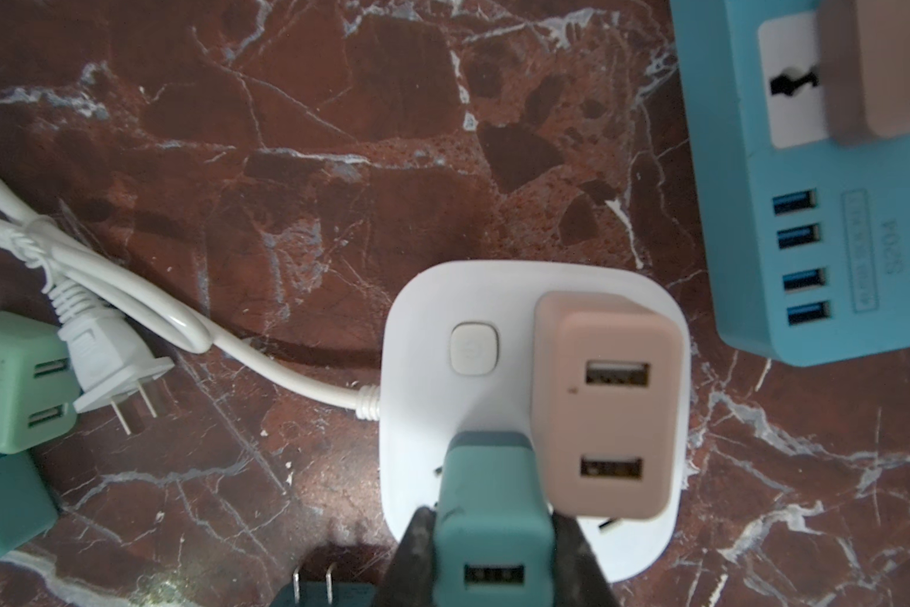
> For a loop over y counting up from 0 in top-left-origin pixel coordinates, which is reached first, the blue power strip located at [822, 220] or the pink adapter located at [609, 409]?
The blue power strip
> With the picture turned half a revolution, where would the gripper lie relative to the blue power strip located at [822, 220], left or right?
Right
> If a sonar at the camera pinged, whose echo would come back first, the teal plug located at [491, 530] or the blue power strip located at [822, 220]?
The teal plug
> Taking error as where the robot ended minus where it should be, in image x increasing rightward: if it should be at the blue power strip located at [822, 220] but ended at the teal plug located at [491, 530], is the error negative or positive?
Negative
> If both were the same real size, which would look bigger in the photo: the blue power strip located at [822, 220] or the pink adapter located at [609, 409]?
The pink adapter
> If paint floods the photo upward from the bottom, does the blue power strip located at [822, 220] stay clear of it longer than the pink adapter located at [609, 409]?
Yes
